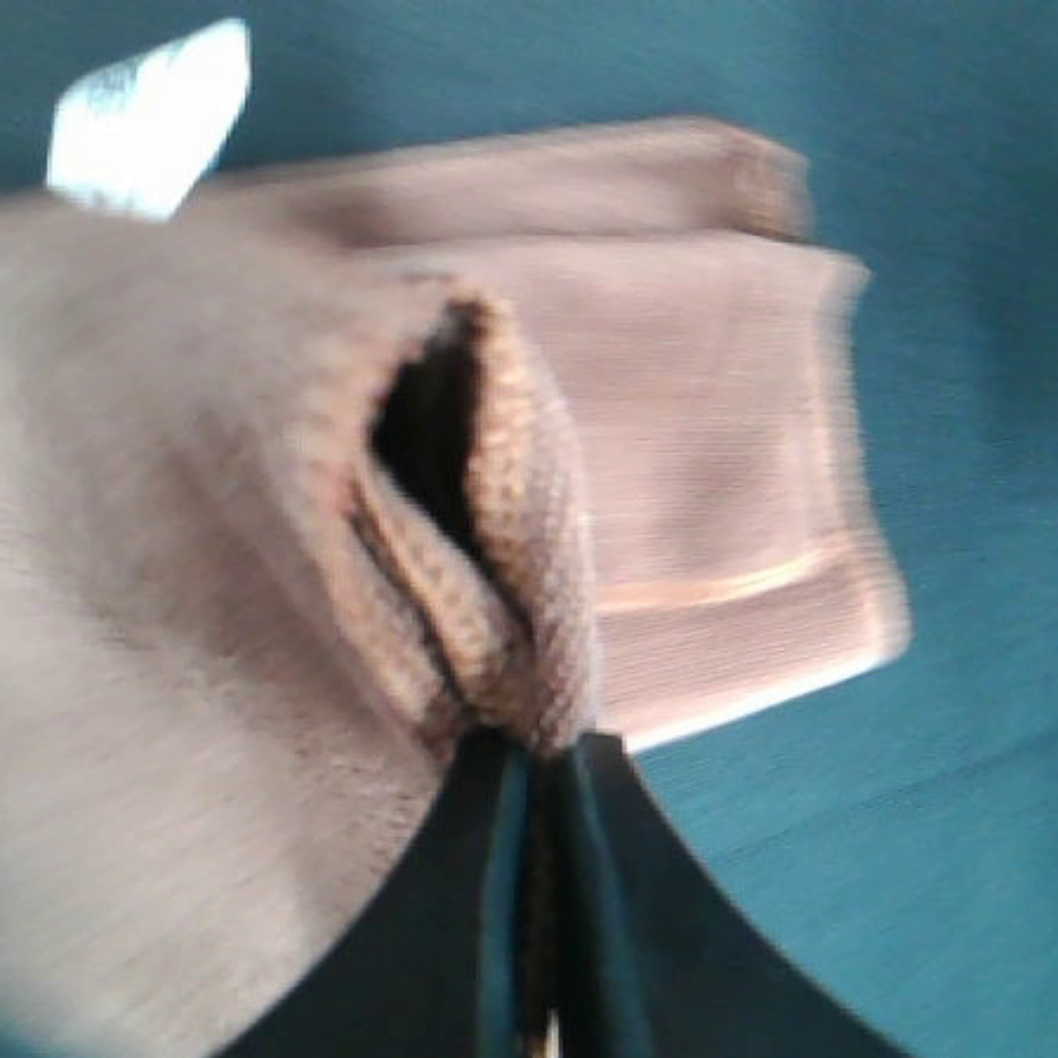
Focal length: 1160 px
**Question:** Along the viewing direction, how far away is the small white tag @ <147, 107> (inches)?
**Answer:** Around 8.3 in.

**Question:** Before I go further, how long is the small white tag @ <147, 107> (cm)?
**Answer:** Around 3.9 cm.

